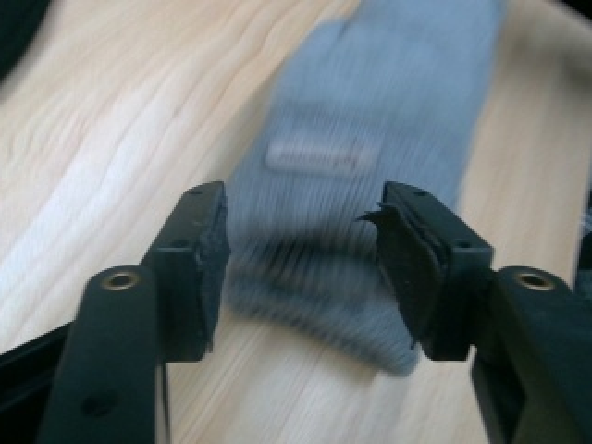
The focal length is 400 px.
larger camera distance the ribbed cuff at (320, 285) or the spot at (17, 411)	ribbed cuff at (320, 285)
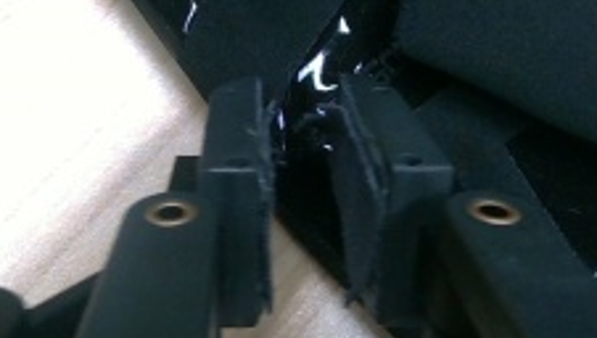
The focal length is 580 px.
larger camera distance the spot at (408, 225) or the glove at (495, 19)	glove at (495, 19)
